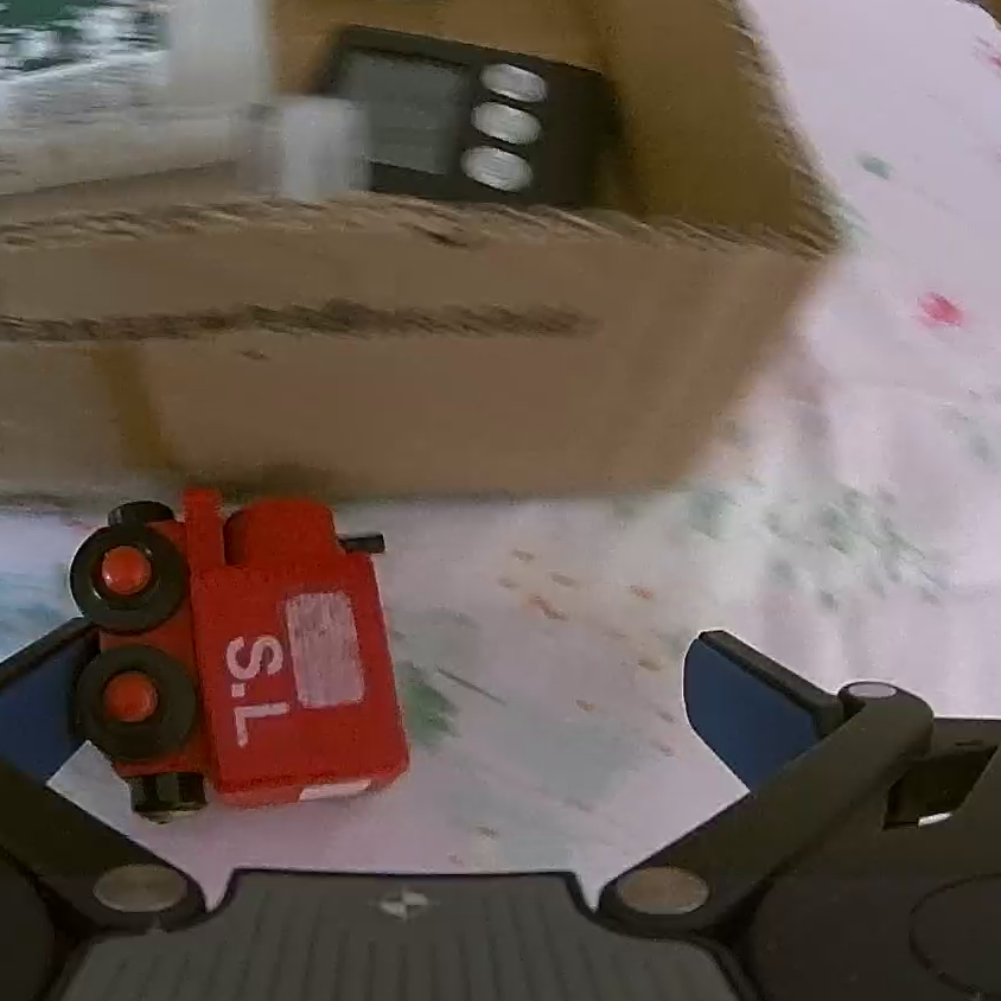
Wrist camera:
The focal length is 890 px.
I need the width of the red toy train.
4.4 centimeters
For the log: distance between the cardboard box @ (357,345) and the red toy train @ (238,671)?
5.0 centimeters
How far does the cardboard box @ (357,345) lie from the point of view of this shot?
12.0 centimeters
